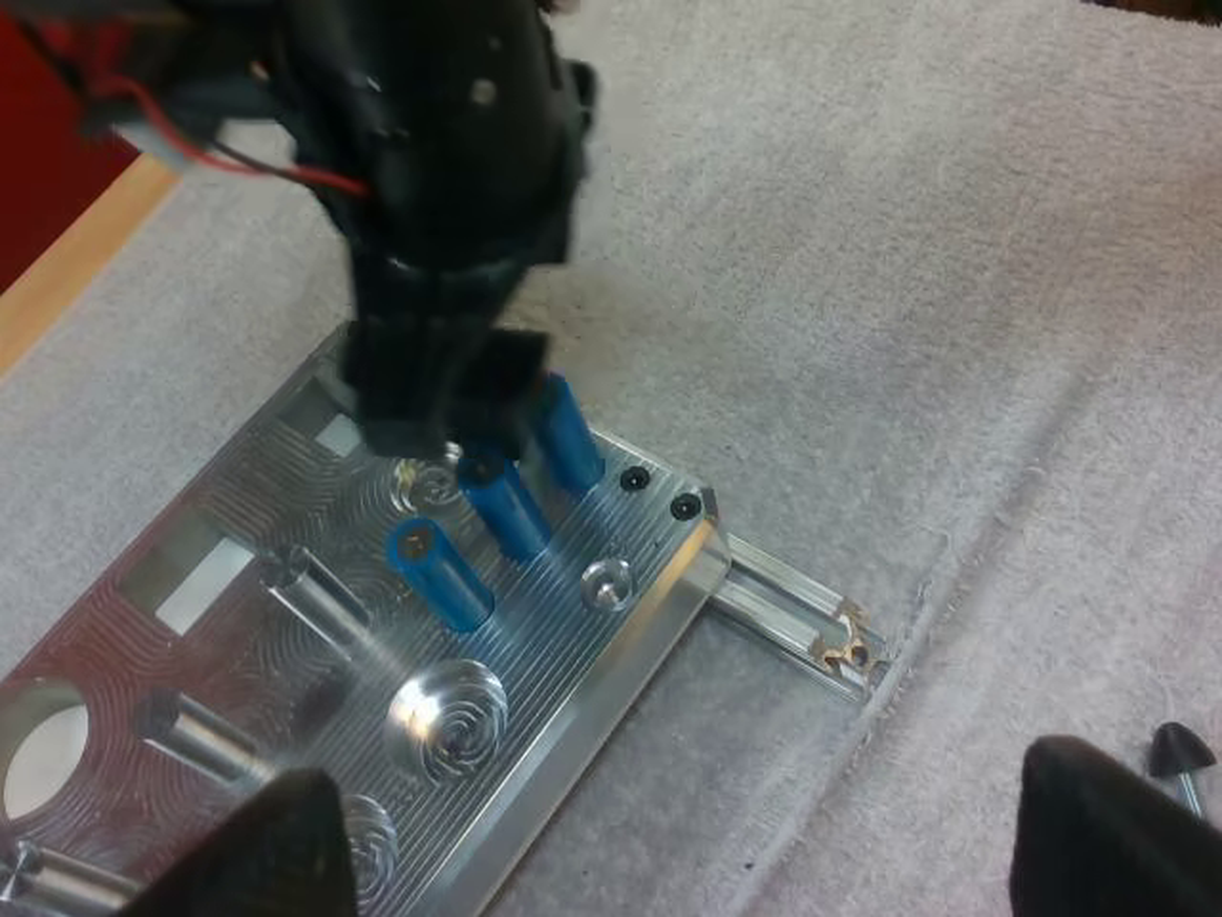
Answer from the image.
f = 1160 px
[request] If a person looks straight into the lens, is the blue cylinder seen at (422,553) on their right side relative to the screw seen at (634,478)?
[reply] yes
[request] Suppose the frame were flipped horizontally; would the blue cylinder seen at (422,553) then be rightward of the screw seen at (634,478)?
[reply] yes
